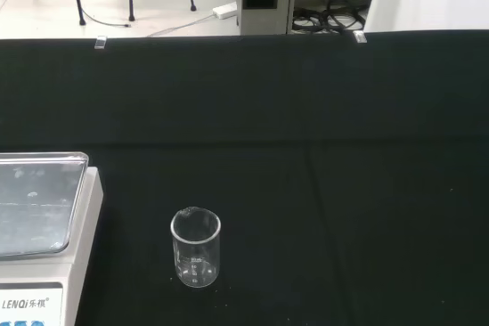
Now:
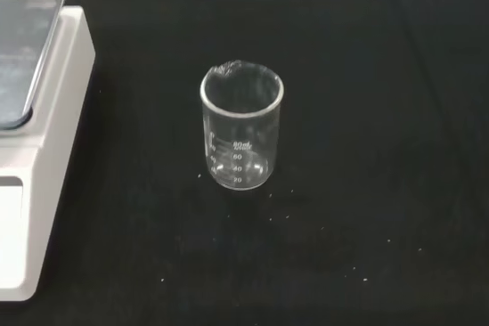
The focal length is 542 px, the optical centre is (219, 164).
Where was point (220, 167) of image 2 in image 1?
[185, 271]
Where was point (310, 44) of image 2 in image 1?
[248, 185]
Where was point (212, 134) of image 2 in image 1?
[178, 253]
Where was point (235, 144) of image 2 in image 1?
[192, 259]
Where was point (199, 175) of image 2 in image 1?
[170, 278]
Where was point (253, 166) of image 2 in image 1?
[207, 270]
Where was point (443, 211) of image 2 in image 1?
[323, 300]
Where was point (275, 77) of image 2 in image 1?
[216, 217]
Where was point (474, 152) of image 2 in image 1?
[347, 261]
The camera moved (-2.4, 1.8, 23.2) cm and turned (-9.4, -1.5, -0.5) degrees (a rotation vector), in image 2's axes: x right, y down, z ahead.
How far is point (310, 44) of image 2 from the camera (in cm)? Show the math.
In image 1: (248, 185)
Lens distortion: small
Without the rotation = (248, 185) rotated by (9.4, 1.5, 0.5) degrees = (263, 96)
Disparity in y = 96 − 44 = 52 px
Pixels from centre = 96 − 164 = -68 px
Depth = (focal length × move down − pixels from centre × move ahead) ÷ disparity = (542 × 1.8 − (-68) × 23.2) ÷ 52 = (975.6 − (-1577.6)) ÷ 52 = 2553.2 ÷ 52 = 49.1 cm
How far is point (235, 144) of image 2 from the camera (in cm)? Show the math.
In image 1: (192, 259)
Lens distortion: small
Without the rotation = (192, 259) rotated by (9.4, 1.5, 0.5) degrees = (206, 169)
Disparity in x = 206 − 235 = -29 px
Pixels from centre = 206 − 219 = -13 px
Depth = (focal length × move right − pixels from centre × move ahead) ÷ disparity = (542 × (-2.4) − (-13) × 23.2) ÷ (-29) = (-1300.8 − (-301.6)) ÷ (-29) = -999.2 ÷ (-29) = 34.5 cm
